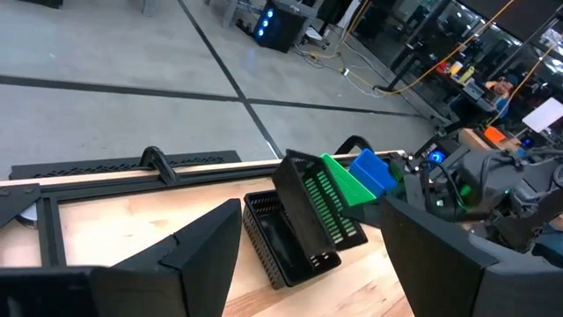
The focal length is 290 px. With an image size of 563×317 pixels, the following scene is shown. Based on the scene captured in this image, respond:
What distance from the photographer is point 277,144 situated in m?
2.196

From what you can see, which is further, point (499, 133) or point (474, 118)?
point (474, 118)

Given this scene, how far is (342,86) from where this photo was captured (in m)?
3.828

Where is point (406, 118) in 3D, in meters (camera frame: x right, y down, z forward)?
(1.858, -0.652, 4.305)

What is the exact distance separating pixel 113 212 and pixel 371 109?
372.8 centimetres

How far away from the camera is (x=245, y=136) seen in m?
2.069

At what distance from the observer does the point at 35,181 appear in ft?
1.163

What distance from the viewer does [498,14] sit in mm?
3865

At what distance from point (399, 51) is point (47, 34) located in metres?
4.641

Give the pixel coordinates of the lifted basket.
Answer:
[313, 208]

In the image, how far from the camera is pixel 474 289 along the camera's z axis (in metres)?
0.060

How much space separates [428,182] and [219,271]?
0.392 metres

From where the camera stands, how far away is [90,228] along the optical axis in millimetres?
364

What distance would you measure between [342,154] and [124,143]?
123.9 centimetres

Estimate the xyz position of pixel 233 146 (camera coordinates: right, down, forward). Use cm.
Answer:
(-34.2, -10.0, 192.7)

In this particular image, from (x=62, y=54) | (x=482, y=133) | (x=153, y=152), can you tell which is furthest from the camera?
(x=482, y=133)

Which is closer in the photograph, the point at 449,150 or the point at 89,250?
the point at 89,250

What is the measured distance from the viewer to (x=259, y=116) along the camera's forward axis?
2.322 meters
